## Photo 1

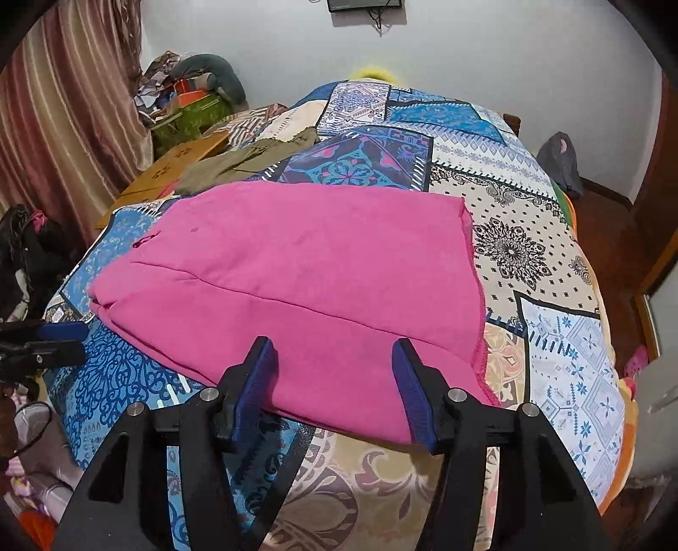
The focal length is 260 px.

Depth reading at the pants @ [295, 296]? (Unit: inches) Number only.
5.5
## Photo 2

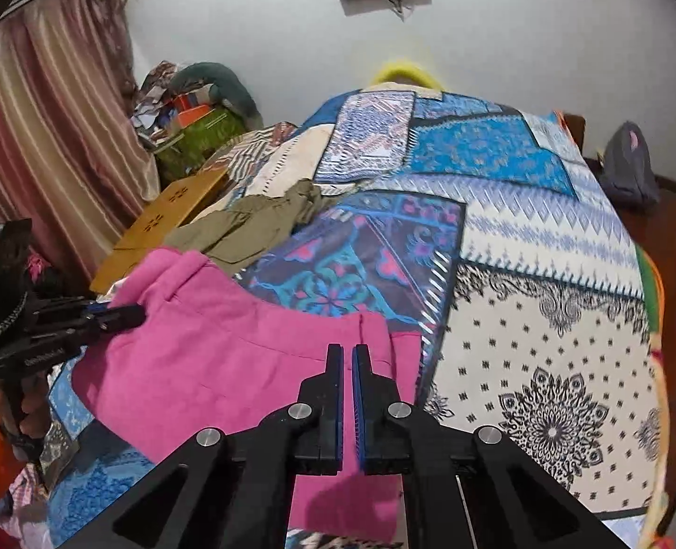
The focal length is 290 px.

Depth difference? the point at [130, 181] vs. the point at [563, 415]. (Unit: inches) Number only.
49.4
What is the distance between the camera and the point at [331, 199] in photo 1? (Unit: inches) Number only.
8.0
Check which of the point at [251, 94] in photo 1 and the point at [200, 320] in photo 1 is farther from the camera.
point at [251, 94] in photo 1
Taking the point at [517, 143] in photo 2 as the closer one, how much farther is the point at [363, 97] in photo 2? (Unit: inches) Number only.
10.6
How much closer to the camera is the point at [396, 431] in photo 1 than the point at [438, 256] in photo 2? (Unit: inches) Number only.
6.7
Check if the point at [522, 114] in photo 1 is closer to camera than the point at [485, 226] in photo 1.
No.
